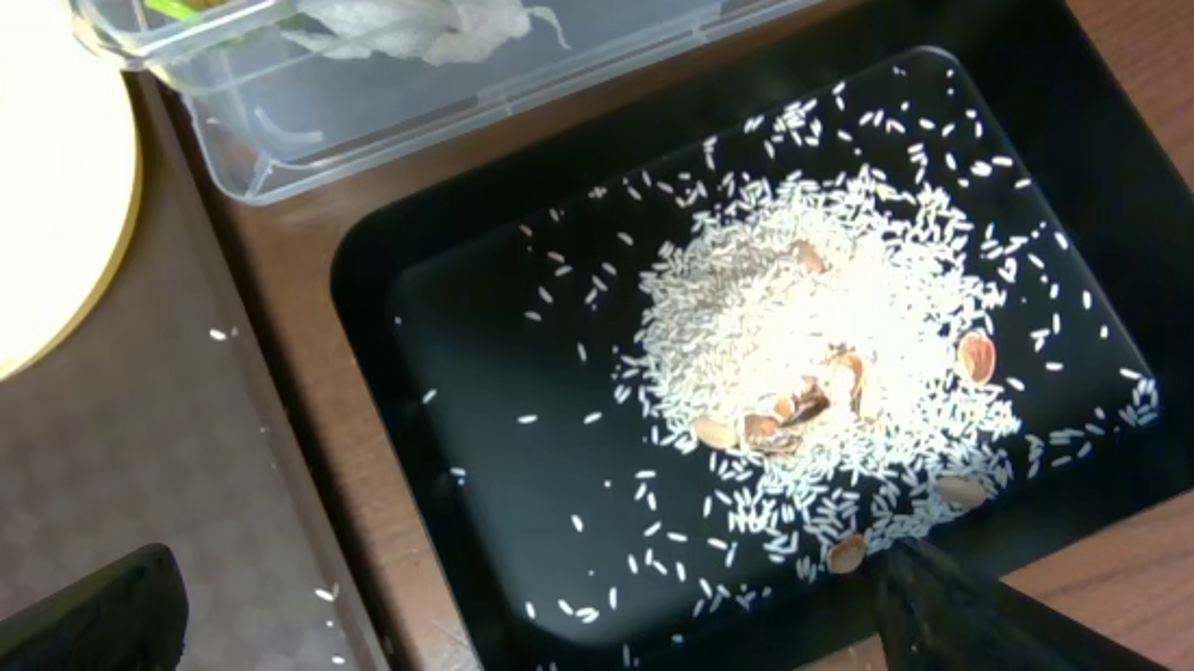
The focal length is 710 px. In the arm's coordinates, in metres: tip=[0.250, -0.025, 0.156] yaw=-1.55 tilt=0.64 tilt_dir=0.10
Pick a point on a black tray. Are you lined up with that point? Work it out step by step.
Black tray: at (980, 11)
Going straight down, the gripper lands at: (543, 538)
Gap right in the picture ≈ 0.162 m
Gap up in the picture ≈ 0.191 m
Picture right, in the arm's axes = (cos(yaw), sin(yaw)) = (cos(-1.55), sin(-1.55)) = (0.021, -1.000)
Picture up, in the arm's axes = (-sin(yaw), cos(yaw)) = (1.000, 0.021)
Move = gap right × picture right + gap up × picture up = 0.162 × (0.021, -1.000) + 0.191 × (1.000, 0.021) = (0.194, -0.158) m
New position = tip + move = (0.250, -0.025) + (0.194, -0.158) = (0.444, -0.183) m
Distance to move = √(0.194² + (-0.158)²) = 0.250 m
Lined up (within 0.02 m)? 0.250 ≥ 0.02, so no
